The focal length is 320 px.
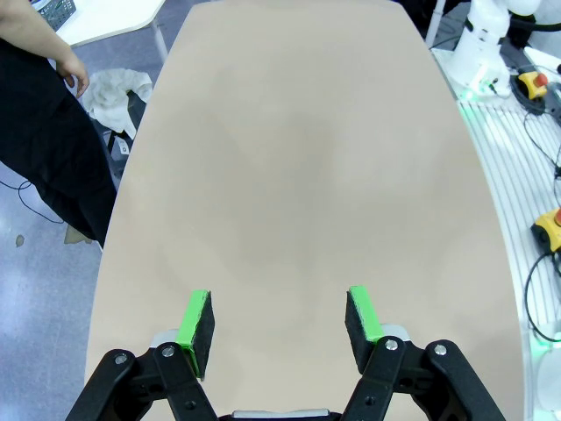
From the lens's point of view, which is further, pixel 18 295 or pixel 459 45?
pixel 18 295

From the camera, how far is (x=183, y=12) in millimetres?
2361

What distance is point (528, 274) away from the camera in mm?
505

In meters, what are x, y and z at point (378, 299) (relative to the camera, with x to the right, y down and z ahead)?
(0.124, 0.103, 0.374)

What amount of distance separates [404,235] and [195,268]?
0.28m

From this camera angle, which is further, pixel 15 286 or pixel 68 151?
pixel 15 286

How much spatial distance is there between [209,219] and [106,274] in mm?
172

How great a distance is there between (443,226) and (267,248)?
250mm

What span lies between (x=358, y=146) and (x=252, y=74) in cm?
26.0

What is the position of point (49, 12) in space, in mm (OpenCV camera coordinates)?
(-798, -711, 727)

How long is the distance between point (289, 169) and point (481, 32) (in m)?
0.64

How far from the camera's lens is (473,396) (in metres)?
0.07

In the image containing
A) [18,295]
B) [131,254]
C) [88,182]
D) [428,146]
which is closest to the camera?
[131,254]

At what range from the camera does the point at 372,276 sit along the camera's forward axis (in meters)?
0.39

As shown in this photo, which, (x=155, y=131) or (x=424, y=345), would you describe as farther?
(x=155, y=131)

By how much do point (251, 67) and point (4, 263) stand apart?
72.91 inches

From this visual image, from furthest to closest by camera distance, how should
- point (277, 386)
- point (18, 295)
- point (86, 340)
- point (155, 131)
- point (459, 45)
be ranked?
point (18, 295) → point (86, 340) → point (459, 45) → point (155, 131) → point (277, 386)

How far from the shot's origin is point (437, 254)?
0.40 metres

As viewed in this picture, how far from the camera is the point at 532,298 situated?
1.561ft

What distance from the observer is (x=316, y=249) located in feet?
1.34

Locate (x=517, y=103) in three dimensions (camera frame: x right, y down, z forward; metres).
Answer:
(0.718, -0.342, 0.720)

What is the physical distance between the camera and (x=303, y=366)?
342 millimetres

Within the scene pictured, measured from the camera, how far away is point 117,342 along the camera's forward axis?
359 millimetres
